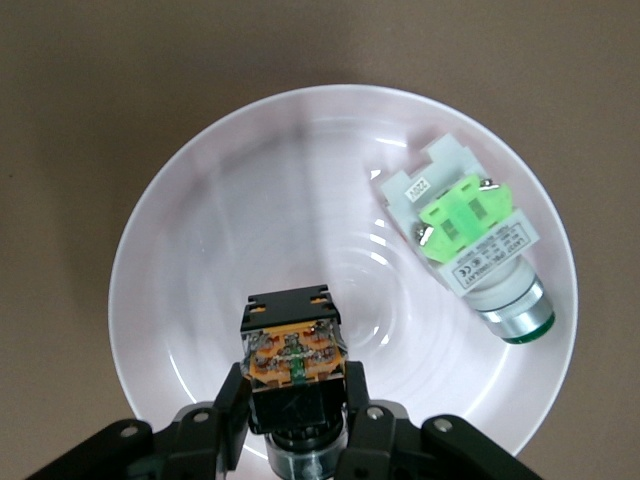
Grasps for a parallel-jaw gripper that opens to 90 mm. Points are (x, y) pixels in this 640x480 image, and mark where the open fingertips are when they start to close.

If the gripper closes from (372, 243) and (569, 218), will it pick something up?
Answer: Yes

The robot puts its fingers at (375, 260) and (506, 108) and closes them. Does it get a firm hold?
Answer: Yes

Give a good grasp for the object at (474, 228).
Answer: [[413, 75], [432, 304]]

